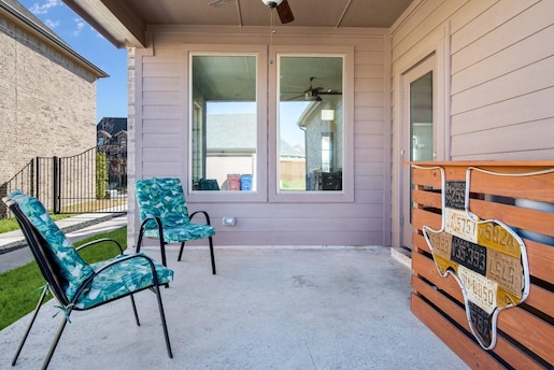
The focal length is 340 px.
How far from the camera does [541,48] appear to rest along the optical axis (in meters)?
1.94

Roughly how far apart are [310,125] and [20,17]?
687 cm

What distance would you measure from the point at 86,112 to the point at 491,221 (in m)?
11.4

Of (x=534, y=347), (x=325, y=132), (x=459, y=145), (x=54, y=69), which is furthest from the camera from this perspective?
(x=54, y=69)

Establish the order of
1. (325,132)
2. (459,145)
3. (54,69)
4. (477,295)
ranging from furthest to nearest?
(54,69), (325,132), (459,145), (477,295)

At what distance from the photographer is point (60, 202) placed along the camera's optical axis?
845 centimetres

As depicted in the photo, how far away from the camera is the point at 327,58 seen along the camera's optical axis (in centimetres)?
432

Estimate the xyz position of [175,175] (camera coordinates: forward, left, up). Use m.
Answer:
(4.25, 1.28, 0.12)

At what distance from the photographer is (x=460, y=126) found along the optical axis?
110 inches

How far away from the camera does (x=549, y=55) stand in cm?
189

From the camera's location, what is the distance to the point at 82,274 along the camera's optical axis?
1.68 metres

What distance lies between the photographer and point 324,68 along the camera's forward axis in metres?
4.36

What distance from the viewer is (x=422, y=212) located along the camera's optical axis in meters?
2.26

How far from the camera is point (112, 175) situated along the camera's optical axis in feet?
39.6

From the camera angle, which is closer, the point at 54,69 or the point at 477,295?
the point at 477,295

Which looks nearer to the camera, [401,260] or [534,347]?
[534,347]

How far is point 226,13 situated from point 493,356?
389 centimetres

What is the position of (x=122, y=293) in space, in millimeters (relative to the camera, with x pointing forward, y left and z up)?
(1751, 794, -550)

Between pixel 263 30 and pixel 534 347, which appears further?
pixel 263 30

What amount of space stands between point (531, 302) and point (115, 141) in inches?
708

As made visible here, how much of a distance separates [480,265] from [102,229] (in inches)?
225

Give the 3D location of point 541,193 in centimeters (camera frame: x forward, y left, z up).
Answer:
(137, -106, -3)

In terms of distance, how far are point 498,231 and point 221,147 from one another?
11.2 feet
